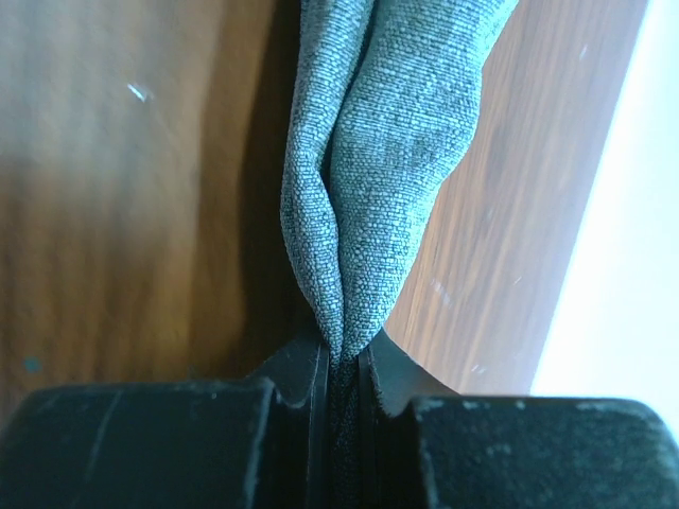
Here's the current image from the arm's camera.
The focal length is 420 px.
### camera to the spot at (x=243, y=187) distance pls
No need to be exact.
About 5in from the camera.

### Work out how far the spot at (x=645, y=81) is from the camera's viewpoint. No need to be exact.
It's about 19in away.

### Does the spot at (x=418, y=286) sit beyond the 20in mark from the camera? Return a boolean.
false

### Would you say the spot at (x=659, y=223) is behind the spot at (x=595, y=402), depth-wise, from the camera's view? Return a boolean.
true

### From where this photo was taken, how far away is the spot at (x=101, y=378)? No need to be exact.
Roughly 4in.

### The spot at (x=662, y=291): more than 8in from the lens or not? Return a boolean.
true

